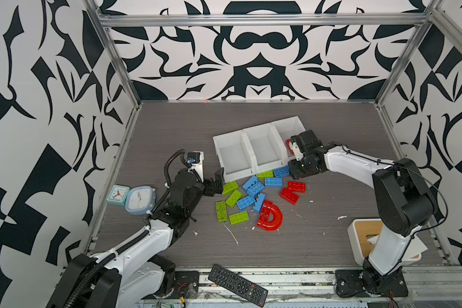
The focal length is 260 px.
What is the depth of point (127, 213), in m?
0.873
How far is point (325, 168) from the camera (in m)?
0.710
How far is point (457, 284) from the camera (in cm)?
77.0
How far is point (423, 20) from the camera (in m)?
0.948
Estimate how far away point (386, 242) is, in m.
0.589
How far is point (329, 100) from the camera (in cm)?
129.0
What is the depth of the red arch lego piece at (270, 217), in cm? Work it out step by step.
Physical size: about 9.1 cm
Edge pixels: (267, 230), (274, 204)
Apparent size = sqrt((274 - 267)^2 + (230 - 204)^2) = 27 px
Depth = focal length * physical size / apparent size = 260 * 9.1 / 27 = 87.6 cm
